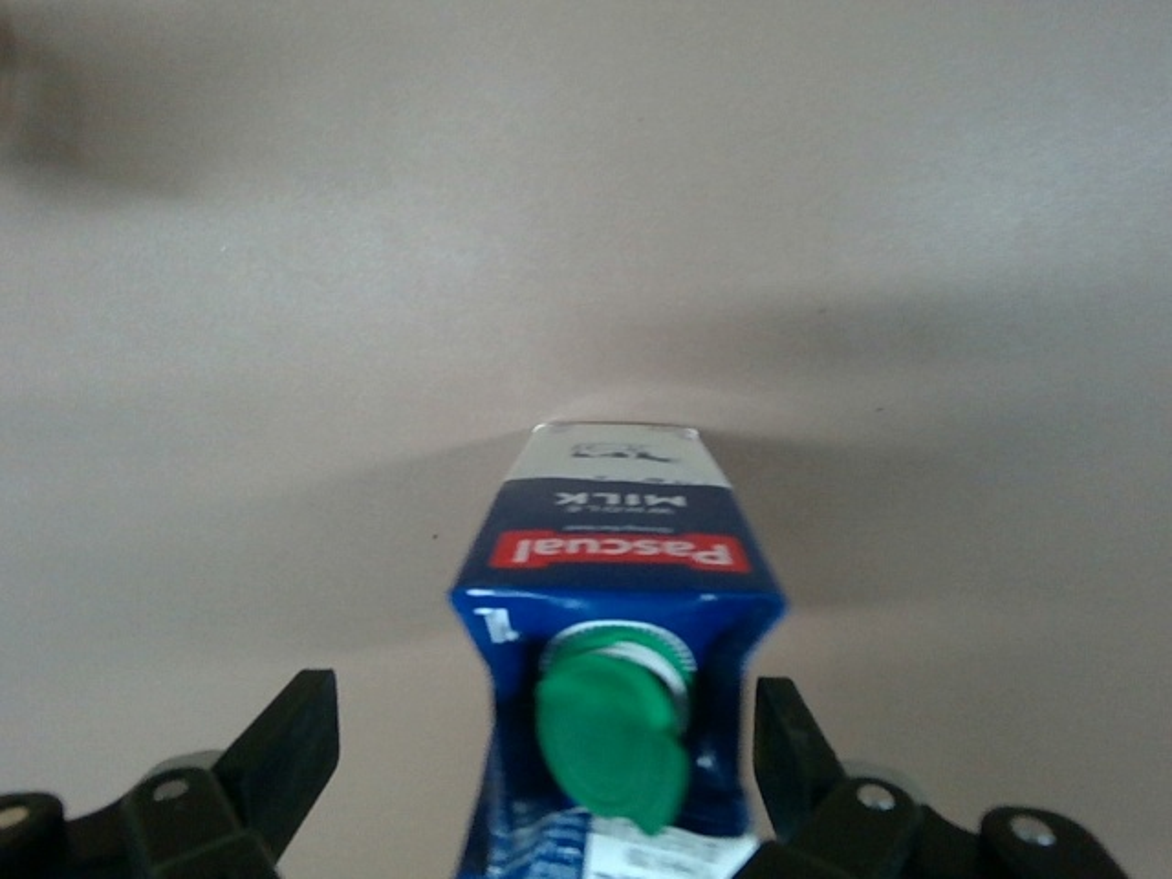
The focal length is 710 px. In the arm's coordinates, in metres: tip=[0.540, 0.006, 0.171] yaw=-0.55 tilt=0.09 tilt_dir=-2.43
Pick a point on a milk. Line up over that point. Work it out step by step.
Milk: pixel (612, 550)
Where the gripper would land: (547, 715)
Error right in the picture: about 0.016 m
Error up in the picture: about 0.038 m
Picture right, in the arm's axes = (cos(yaw), sin(yaw)) = (cos(-0.55), sin(-0.55)) = (0.853, -0.523)
Picture up, in the arm's axes = (-sin(yaw), cos(yaw)) = (0.523, 0.853)
Move = error right * picture right + error up * picture up = 0.016 * (0.853, -0.523) + 0.038 * (0.523, 0.853) = (0.034, 0.024) m
Target = tip + move = (0.540, 0.006) + (0.034, 0.024) = (0.574, 0.030) m
Length of the move = sqrt(0.034^2 + 0.024^2) = 0.042 m
Lined up already (within 0.02 m)? 0.042 >= 0.02, so no
